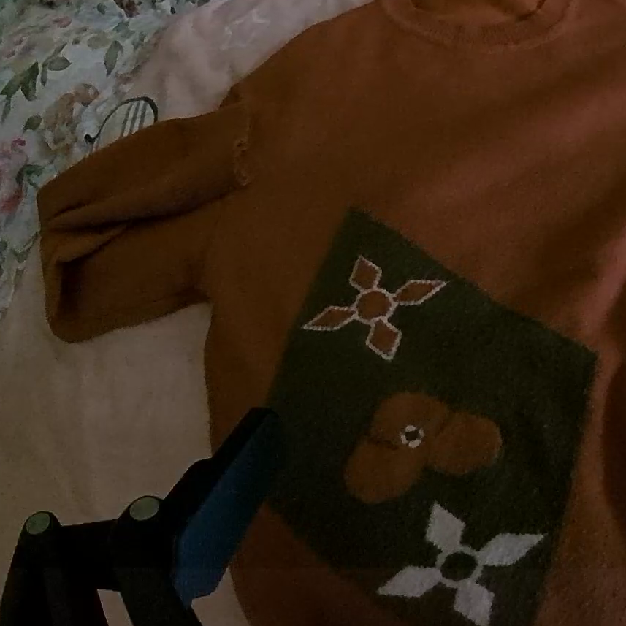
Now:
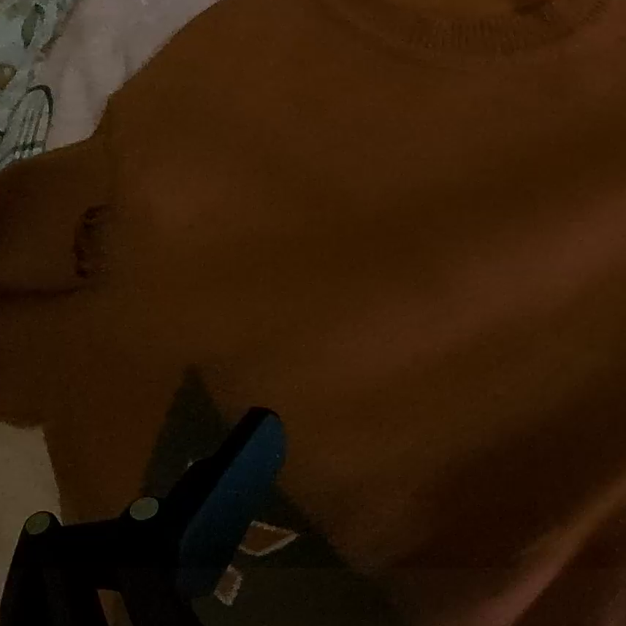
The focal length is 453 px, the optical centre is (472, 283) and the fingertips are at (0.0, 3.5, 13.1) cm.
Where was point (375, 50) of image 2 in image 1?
[437, 45]
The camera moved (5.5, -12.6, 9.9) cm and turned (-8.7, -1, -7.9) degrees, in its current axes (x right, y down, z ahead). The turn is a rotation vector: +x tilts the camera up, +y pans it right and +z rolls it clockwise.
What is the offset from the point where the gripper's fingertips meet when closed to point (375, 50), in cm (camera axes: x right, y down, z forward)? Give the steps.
Same point in image 1: (437, 45)
Lens distortion: too large to triangulate
Depth ≈ 19.9 cm
Right of the camera ≈ -4.8 cm
Down from the camera ≈ -11.5 cm
From the fingertips = (right, down, depth) - fingertips = (-4.8, -11.5, 19.9) - (0.0, 3.5, 13.1) = (-4.8, -15.0, 6.8) cm
Would the fingertips close on that exact spot? no
